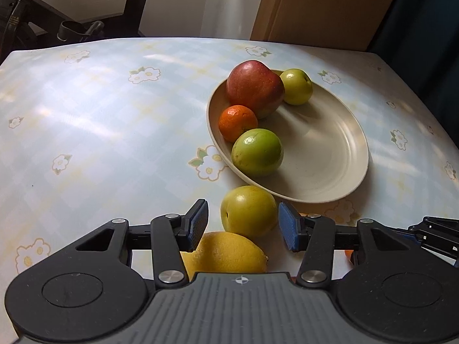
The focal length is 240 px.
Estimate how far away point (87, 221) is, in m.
0.17
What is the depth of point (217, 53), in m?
0.37
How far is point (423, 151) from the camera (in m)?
0.35
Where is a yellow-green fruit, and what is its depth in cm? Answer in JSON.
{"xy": [247, 209], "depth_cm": 17.3}
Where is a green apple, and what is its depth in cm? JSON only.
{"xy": [298, 84], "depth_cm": 29.2}
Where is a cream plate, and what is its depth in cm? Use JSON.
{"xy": [323, 139], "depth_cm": 29.4}
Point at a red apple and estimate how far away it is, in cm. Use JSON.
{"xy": [255, 87], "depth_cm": 24.9}
